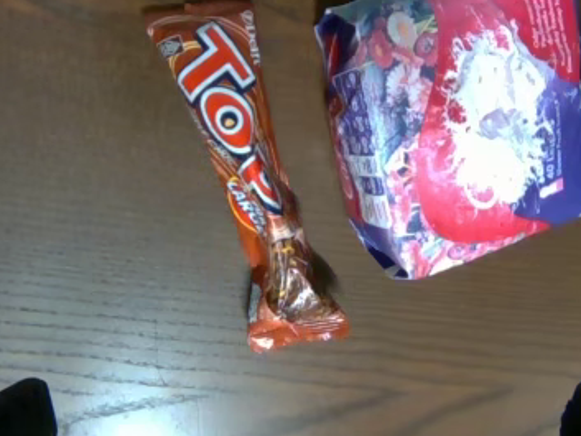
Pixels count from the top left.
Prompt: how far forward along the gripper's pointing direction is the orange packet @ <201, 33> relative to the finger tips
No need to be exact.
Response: 18 centimeters.

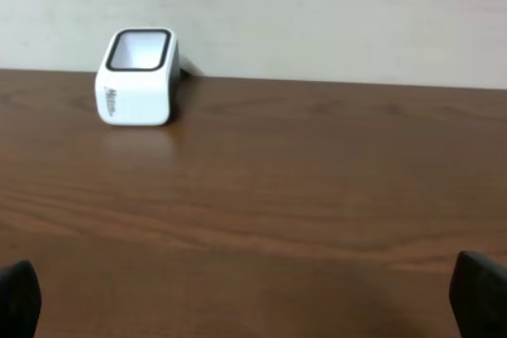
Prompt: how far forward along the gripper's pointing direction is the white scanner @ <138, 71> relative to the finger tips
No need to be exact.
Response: 39 centimeters.

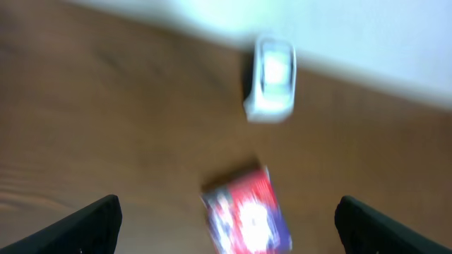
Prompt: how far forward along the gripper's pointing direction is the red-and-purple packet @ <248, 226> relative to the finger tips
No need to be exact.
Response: 19 centimeters.

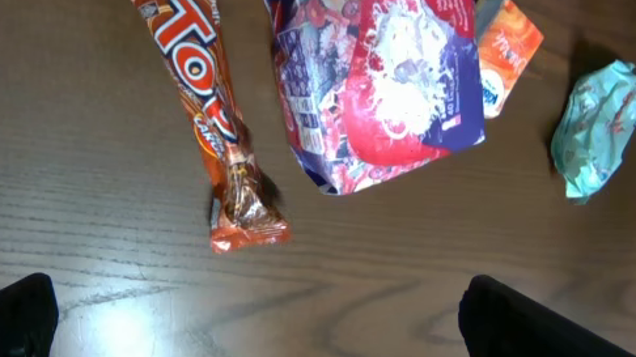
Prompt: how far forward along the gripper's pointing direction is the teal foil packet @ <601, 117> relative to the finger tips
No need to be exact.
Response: 24 centimeters.

